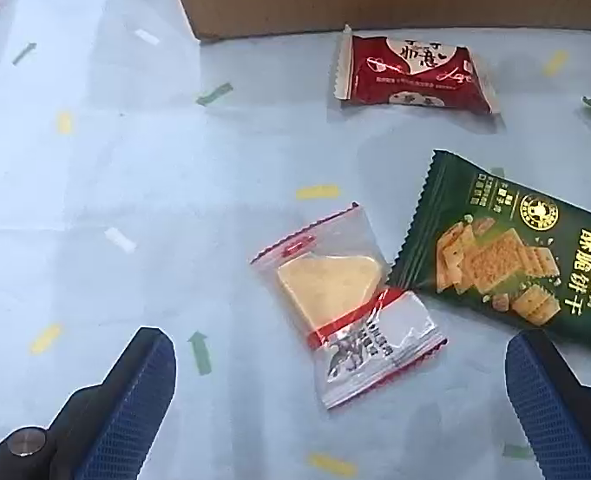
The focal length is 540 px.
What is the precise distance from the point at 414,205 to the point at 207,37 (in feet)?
0.36

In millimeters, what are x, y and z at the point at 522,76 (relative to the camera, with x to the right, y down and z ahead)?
(93, -66, 197)

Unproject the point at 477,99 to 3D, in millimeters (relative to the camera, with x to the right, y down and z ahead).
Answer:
(67, -52, 185)

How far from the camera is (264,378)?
173mm

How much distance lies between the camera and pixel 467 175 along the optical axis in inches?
7.04

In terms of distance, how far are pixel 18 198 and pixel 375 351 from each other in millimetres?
155

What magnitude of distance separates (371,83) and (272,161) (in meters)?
0.05

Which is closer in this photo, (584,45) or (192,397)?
(192,397)

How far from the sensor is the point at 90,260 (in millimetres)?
192

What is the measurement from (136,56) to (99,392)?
0.17m

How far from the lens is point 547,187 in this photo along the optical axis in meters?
0.18

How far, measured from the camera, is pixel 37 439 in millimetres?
77

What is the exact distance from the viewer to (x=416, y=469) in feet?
0.52

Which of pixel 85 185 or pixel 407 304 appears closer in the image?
pixel 407 304

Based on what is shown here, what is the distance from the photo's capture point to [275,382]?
0.565ft

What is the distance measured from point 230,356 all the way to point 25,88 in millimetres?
158

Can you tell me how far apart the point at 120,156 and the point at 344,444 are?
0.14 m

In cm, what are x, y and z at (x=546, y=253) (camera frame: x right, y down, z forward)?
(8.3, 0.5, 16.4)

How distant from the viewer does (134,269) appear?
0.619 feet

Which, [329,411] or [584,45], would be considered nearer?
[329,411]

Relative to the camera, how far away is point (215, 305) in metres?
0.18
